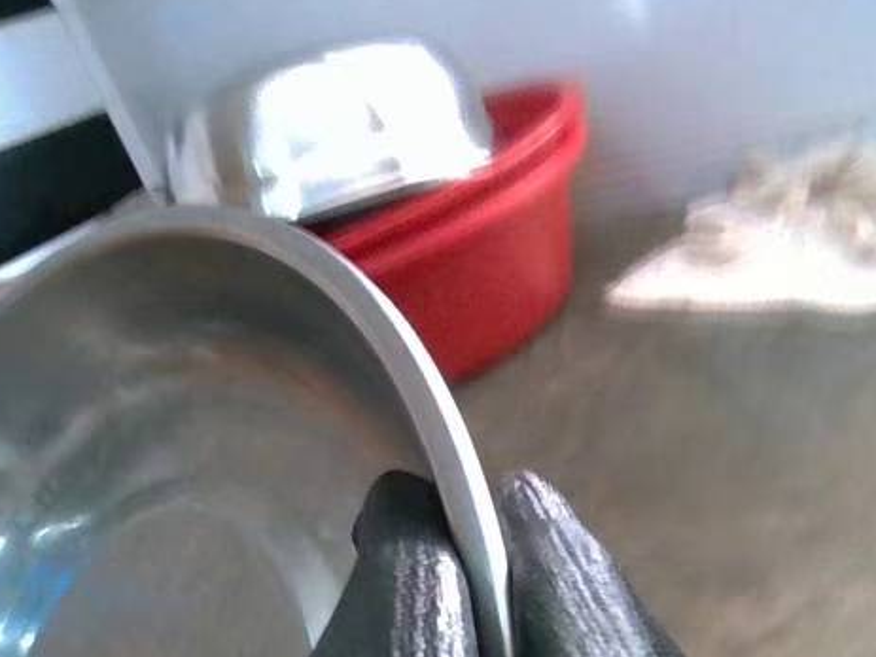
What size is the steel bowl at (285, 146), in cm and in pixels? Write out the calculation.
Real size ≈ 17.7 cm
Edges: (169, 182), (477, 88)
Size in pixels = √((477 − 169)² + (182 − 88)²) = 322 px
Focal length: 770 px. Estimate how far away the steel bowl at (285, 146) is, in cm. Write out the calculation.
Depth = focal length × real size ÷ size in pixels = 770 × 17.7 ÷ 322 = 42.3 cm
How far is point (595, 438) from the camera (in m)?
0.334
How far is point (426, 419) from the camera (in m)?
0.083
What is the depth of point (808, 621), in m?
0.215
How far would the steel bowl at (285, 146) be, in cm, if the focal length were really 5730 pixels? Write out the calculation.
Depth = focal length × real size ÷ size in pixels = 5730 × 17.7 ÷ 322 = 315.0 cm
